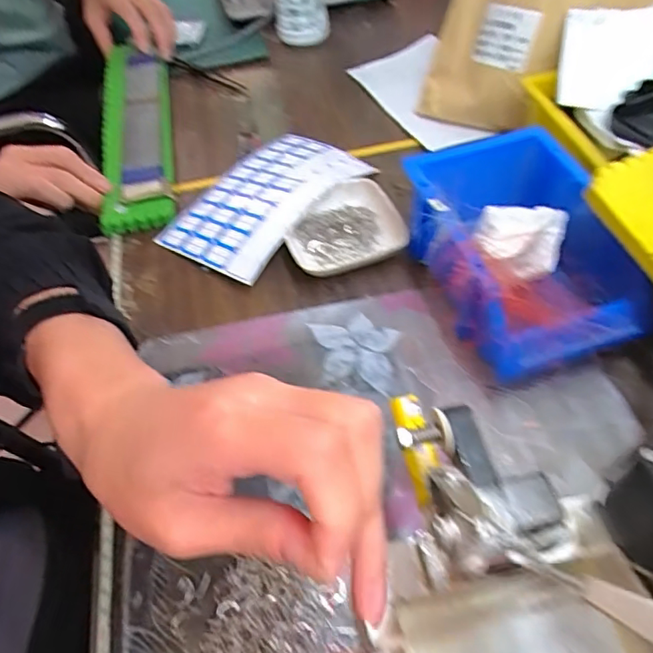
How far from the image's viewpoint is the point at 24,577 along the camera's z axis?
0.412 metres

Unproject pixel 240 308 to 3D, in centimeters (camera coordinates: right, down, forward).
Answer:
(-7.1, -1.5, 43.9)

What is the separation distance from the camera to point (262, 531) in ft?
0.597

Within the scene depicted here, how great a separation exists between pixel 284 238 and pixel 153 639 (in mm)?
301

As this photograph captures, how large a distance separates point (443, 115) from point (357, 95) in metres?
0.127

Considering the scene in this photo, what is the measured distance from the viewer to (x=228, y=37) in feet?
2.514

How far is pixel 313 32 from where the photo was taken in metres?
0.734

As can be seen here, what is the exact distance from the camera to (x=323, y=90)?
65.7 centimetres

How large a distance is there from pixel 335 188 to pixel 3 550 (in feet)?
1.342

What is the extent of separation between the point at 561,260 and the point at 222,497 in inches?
11.76

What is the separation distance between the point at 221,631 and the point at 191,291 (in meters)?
0.268

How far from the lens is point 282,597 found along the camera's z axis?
297 millimetres

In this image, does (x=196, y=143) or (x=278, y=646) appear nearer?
(x=278, y=646)

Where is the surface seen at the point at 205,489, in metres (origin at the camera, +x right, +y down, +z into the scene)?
(-0.044, 0.060, 0.195)

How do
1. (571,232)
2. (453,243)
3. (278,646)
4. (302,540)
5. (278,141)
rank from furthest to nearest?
(278,141) → (571,232) → (453,243) → (278,646) → (302,540)

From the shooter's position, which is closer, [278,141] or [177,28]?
[278,141]

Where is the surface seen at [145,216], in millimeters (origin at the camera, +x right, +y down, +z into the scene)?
(-169, -103, 501)

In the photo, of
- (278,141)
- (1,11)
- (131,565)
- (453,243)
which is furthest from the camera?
(1,11)

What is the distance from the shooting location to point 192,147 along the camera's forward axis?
0.590 metres

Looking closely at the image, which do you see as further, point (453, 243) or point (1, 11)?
point (1, 11)

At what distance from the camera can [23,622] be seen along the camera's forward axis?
383 mm

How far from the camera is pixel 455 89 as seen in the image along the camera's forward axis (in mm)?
570

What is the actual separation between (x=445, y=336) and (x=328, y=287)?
10.6cm
